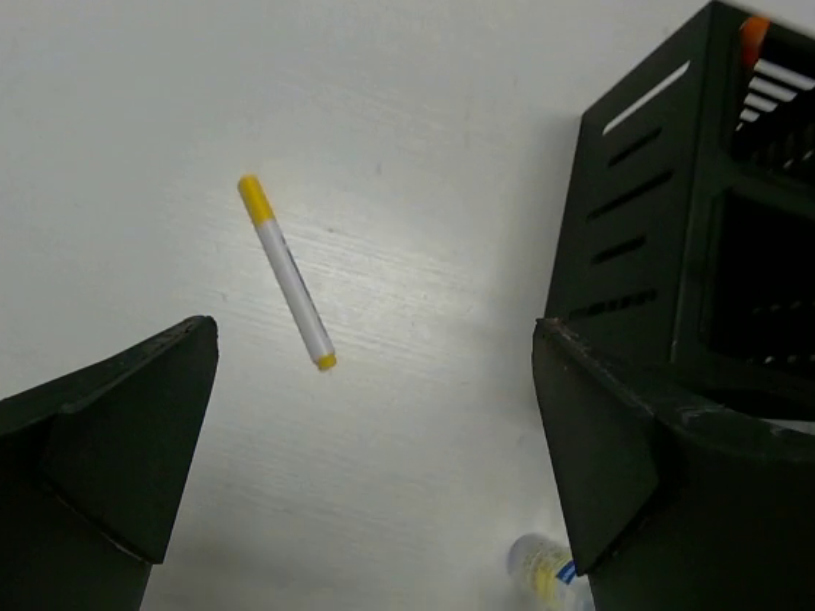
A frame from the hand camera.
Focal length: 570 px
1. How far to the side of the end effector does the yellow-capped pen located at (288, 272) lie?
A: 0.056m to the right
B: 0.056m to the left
B
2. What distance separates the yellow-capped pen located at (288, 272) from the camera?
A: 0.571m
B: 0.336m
B
